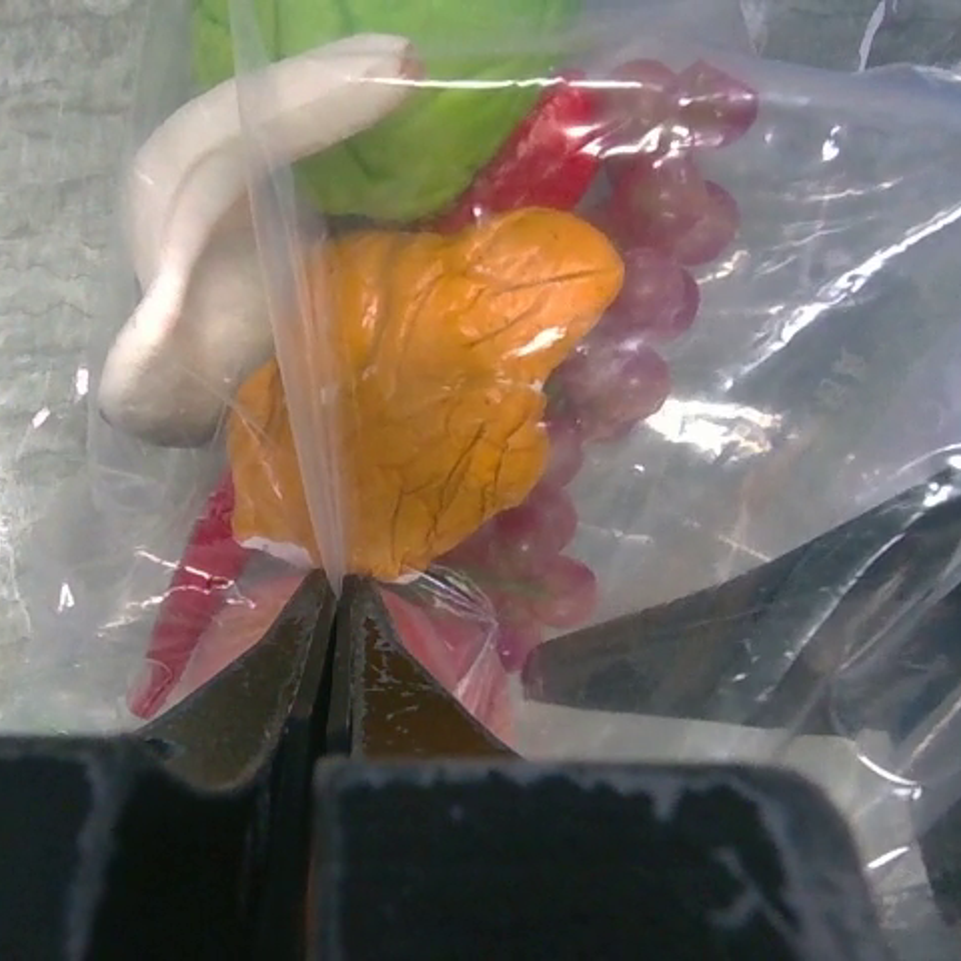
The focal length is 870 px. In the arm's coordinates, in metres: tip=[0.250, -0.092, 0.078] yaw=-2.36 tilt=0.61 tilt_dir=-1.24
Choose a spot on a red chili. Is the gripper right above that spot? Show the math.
Red chili: pixel (539, 175)
Going straight down, the gripper lands at: (322, 549)
Error right in the picture ≈ 0.045 m
Error up in the picture ≈ 0.067 m
Picture right, in the arm's axes = (cos(yaw), sin(yaw)) = (cos(-2.36), sin(-2.36)) = (-0.710, -0.704)
Picture up, in the arm's axes = (-sin(yaw), cos(yaw)) = (0.704, -0.710)
Move = error right × picture right + error up × picture up = 0.045 × (-0.710, -0.704) + 0.067 × (0.704, -0.710) = (0.015, -0.079) m
New position = tip + move = (0.250, -0.092) + (0.015, -0.079) = (0.265, -0.171) m
Length of the move = √(0.015² + (-0.079)²) = 0.080 m
Lined up (within 0.02 m)? 0.080 ≥ 0.02, so no
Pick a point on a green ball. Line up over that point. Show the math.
Green ball: pixel (391, 175)
Going straight down, the gripper lands at: (322, 549)
Error right in the picture ≈ 0.015 m
Error up in the picture ≈ 0.067 m
Picture right, in the arm's axes = (cos(yaw), sin(yaw)) = (cos(-2.36), sin(-2.36)) = (-0.710, -0.704)
Picture up, in the arm's axes = (-sin(yaw), cos(yaw)) = (0.704, -0.710)
Move = error right × picture right + error up × picture up = 0.015 × (-0.710, -0.704) + 0.067 × (0.704, -0.710) = (0.037, -0.058) m
New position = tip + move = (0.250, -0.092) + (0.037, -0.058) = (0.287, -0.150) m
Length of the move = √(0.037² + (-0.058)²) = 0.069 m
Already lined up (within 0.02 m)? 0.069 ≥ 0.02, so no
